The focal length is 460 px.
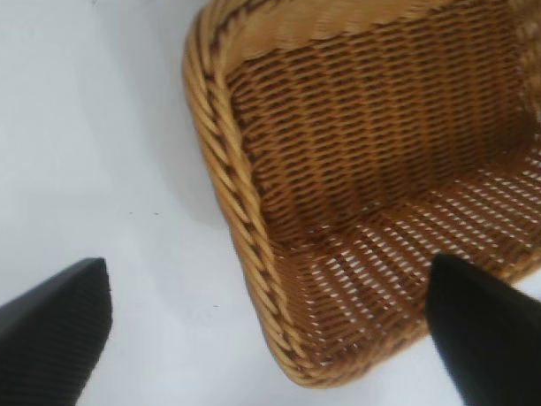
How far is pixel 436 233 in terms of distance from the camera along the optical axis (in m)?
0.296

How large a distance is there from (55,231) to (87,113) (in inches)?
2.55

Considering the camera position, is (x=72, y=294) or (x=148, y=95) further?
(x=148, y=95)

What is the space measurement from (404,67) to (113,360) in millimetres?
257

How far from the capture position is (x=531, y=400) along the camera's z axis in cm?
8.1

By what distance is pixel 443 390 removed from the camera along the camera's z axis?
42.6 centimetres

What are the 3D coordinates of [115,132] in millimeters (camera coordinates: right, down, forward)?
(-83, -38, 245)

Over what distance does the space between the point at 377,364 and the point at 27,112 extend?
21.5cm

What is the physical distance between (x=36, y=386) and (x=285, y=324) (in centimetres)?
12.8

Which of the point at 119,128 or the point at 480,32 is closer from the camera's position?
the point at 119,128

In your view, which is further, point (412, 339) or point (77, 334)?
point (412, 339)

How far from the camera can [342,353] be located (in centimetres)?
23.5

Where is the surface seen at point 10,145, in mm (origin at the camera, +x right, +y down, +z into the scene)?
(-128, -28, 227)

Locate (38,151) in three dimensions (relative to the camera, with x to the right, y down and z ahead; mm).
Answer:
(-117, -26, 232)

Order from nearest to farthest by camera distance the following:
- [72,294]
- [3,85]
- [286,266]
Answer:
1. [72,294]
2. [3,85]
3. [286,266]

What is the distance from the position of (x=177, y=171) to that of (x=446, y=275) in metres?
0.183

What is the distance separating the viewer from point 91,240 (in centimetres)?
25.4

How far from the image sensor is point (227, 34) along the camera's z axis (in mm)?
164

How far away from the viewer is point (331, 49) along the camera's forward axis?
271 millimetres

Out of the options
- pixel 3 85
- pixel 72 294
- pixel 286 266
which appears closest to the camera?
pixel 72 294

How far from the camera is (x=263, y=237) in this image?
18.9cm

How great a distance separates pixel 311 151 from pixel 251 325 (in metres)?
0.126

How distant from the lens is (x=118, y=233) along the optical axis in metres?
0.259
